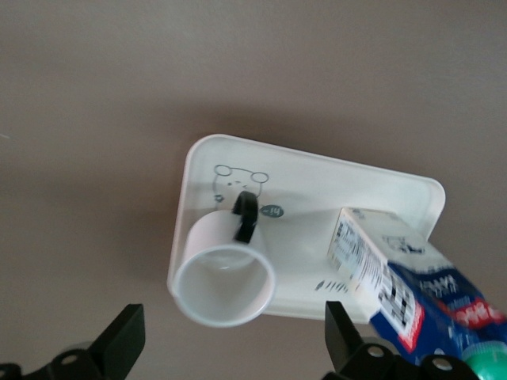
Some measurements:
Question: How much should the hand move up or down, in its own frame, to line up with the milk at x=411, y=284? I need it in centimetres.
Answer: Move 2.0 centimetres down.

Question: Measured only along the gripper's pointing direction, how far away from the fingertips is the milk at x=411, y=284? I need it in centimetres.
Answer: Estimated 8.5 centimetres.

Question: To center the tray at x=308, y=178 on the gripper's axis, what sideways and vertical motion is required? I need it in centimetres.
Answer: It's 6.9 centimetres to the right and 6.3 centimetres up in the gripper's frame.

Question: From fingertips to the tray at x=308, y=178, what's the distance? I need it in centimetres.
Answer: My estimate: 21.0 centimetres.

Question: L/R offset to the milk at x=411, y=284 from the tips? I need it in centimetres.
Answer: That's 13.8 centimetres to the right.

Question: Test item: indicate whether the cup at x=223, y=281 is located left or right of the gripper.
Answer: Confirmed: left.

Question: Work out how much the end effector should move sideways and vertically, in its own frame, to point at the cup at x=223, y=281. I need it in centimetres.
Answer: The in-plane displacement from the gripper axis to the cup at x=223, y=281 amounts to 2.8 centimetres to the left and 5.9 centimetres down.

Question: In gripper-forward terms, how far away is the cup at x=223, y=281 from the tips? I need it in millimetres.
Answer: About 194 millimetres.

